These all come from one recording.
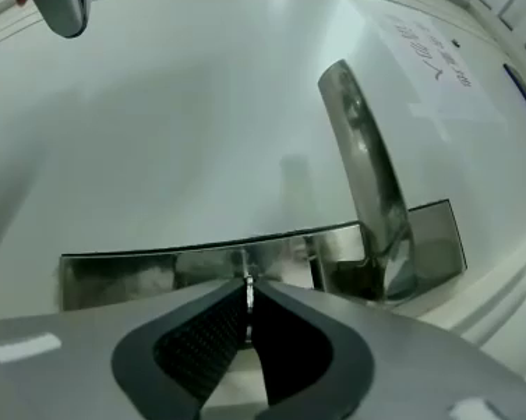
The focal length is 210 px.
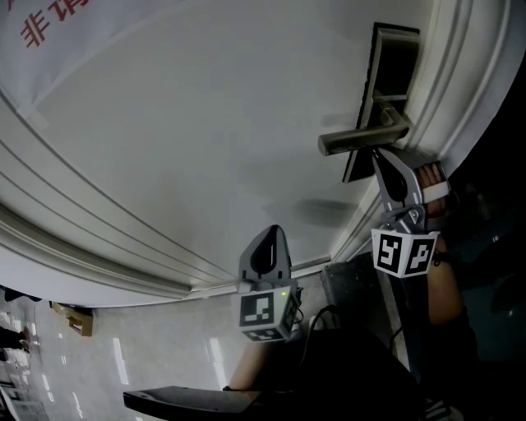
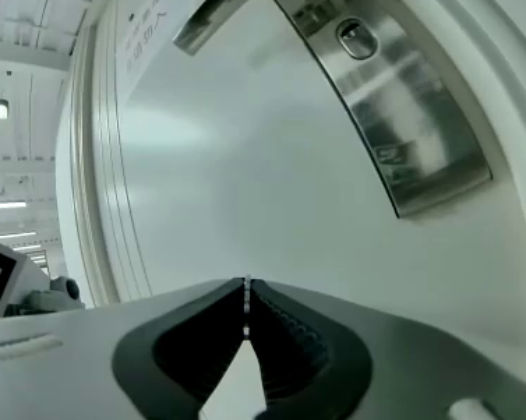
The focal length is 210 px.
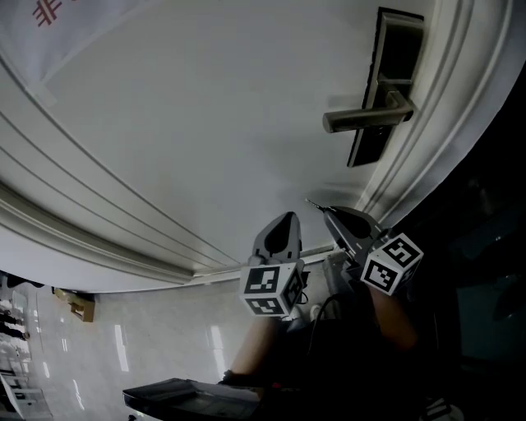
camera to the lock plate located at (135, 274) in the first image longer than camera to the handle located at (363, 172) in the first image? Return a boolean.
True
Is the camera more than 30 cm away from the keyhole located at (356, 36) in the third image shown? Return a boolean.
False
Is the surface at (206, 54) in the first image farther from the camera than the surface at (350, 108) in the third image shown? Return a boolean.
True
